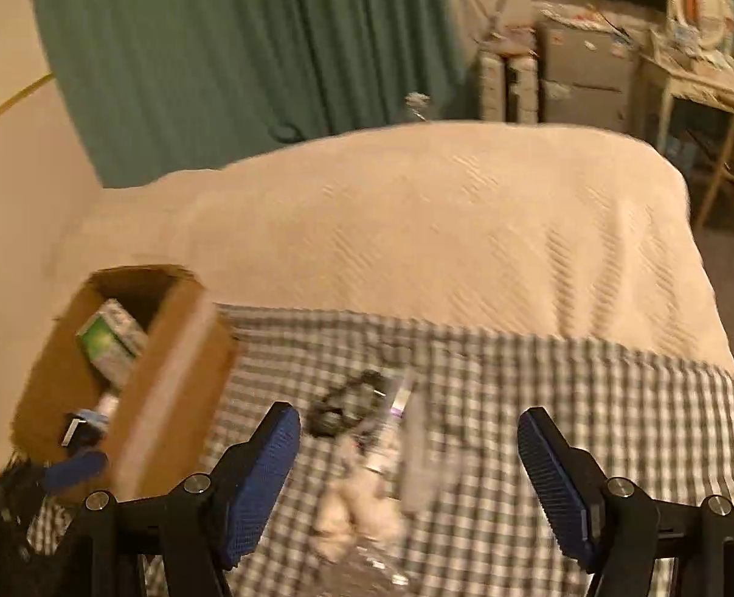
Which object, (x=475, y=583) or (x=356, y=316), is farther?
(x=356, y=316)

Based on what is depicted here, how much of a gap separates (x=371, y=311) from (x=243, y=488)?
337 mm

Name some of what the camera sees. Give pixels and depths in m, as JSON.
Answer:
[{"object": "clutter", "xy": [362, 487], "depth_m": 0.300}]

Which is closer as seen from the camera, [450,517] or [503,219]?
[450,517]

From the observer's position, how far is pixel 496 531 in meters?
0.265

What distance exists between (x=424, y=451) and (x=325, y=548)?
0.429 feet

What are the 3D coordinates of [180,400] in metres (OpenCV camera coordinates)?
(-0.190, 0.100, 0.332)

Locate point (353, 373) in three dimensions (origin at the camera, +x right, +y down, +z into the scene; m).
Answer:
(-0.015, 0.079, 0.386)

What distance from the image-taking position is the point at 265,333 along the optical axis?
1.411 feet

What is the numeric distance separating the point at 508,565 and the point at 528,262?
1.045 ft

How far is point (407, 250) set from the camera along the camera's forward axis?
0.425m

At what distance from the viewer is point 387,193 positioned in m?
0.458

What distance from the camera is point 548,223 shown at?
41.2 cm

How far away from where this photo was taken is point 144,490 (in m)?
0.267

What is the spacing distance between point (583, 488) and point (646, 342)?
0.359m

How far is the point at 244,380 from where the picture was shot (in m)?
0.410

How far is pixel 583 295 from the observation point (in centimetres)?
36.5

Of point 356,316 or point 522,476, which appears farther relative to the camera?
point 356,316
